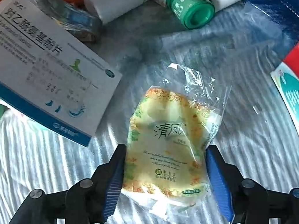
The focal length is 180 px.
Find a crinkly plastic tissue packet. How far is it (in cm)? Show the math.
Position in the image: (167, 145)
Endpoints: (128, 131), (205, 149)
Apparent span = sqrt((205 - 128)^2 + (149 - 131)^2) = 79 px
True span: about 4.6 cm
Depth = focal length * true span / apparent span = 180 * 4.6 / 79 = 10.5 cm
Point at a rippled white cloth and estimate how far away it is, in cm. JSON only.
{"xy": [25, 179], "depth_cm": 17.1}
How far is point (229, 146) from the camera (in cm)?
19.9
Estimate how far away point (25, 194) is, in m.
0.163
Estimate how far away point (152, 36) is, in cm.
25.5
